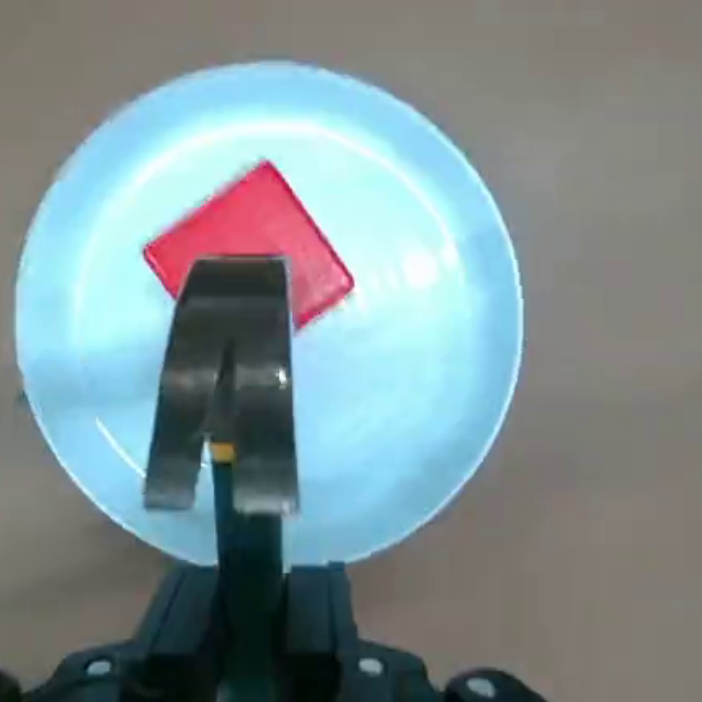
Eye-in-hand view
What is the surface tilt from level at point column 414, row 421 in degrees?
10°
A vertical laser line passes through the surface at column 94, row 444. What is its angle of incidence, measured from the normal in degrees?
37°
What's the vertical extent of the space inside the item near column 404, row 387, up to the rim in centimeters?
2 centimeters
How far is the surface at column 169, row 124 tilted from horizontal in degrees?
36°
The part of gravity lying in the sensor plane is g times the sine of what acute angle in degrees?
5°
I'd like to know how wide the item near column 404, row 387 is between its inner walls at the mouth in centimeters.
17 centimeters
